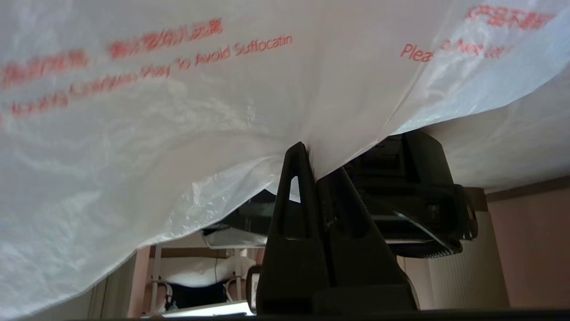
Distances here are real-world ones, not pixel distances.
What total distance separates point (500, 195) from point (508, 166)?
339mm

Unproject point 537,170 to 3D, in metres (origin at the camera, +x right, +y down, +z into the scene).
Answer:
(0.759, 0.024, 0.866)

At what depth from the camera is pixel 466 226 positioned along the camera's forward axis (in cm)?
38.7

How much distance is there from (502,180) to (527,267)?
1.090ft

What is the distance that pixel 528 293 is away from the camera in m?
0.996

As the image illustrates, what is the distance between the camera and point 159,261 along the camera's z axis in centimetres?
148.3

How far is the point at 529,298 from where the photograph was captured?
993 millimetres

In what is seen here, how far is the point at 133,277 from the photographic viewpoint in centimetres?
91.7

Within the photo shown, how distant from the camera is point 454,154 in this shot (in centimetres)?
75.2

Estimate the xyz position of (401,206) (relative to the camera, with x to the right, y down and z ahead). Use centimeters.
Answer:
(15.6, 5.7, 38.6)

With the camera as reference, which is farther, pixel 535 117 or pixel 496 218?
pixel 496 218

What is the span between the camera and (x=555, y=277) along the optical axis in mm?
942

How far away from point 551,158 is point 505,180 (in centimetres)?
21.6

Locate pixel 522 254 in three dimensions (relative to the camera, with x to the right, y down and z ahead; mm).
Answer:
(846, 326, 1027)

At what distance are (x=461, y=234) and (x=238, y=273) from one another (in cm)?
128.0

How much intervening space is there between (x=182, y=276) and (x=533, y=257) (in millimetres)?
1462

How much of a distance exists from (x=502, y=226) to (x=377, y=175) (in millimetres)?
991

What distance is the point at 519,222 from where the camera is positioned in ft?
3.423

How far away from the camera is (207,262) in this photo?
1.494 meters
